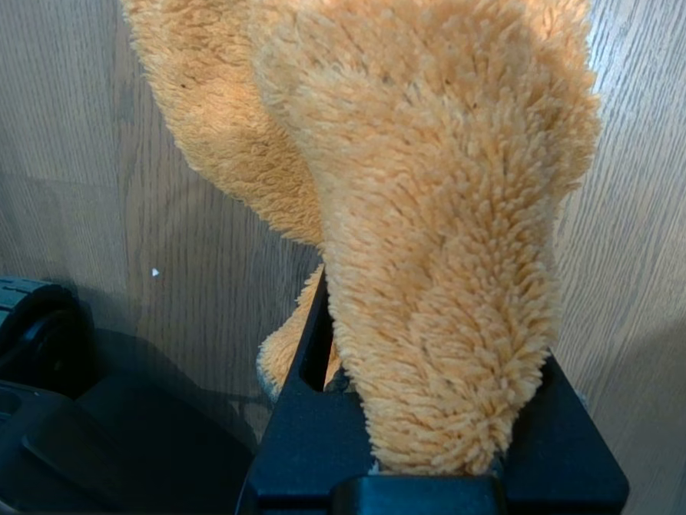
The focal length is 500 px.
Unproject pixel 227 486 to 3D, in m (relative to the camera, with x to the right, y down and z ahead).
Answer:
(-0.105, 0.207, 0.452)

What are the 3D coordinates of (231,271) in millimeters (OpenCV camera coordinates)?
(-110, 13, 492)

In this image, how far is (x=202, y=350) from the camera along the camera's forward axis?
0.532 meters

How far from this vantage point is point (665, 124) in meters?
0.403

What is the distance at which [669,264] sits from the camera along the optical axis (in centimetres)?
45.0

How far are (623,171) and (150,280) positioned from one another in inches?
18.11

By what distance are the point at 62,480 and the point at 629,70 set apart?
0.512 metres

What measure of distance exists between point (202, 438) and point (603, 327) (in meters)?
0.411

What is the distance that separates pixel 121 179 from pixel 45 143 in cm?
7.4

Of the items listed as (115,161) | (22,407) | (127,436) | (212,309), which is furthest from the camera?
(212,309)

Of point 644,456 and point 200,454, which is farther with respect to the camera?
point 644,456

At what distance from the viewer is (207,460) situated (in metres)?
0.462

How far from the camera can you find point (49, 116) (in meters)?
0.451

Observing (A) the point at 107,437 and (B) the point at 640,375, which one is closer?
(A) the point at 107,437

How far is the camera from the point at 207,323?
20.41 inches

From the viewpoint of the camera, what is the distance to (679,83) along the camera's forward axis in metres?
0.390

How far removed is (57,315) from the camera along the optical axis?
475 millimetres

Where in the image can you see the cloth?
(412, 169)
